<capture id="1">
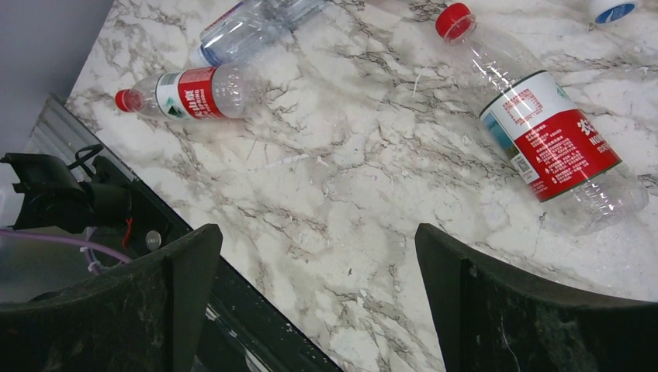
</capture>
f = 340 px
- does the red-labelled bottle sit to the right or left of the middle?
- right
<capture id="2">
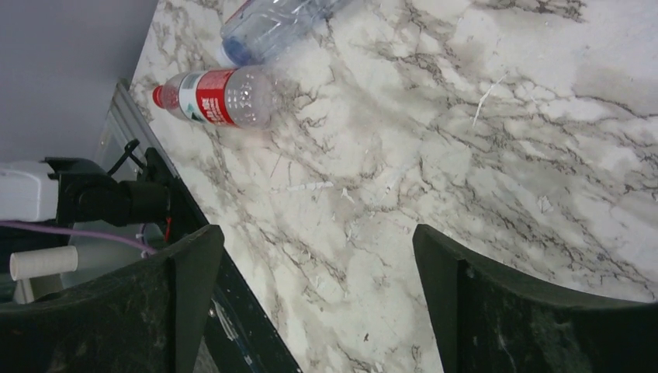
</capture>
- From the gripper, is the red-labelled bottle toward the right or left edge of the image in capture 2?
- left
